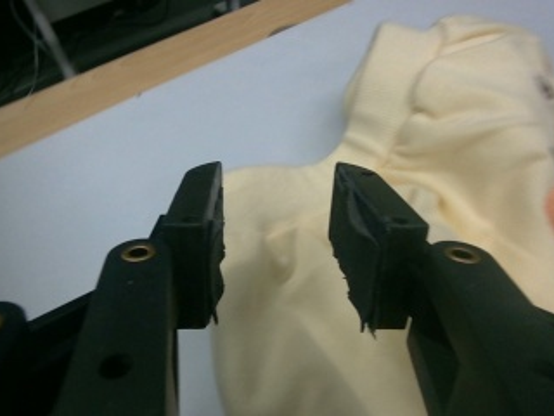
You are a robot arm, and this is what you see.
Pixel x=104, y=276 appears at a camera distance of 2.6 inches.
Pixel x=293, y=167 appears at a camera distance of 7.8 inches.
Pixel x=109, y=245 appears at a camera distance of 7.4 inches.
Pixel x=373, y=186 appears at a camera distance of 3.7 inches.
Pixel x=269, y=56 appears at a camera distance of 11.3 inches.
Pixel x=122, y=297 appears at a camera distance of 2.4 inches.
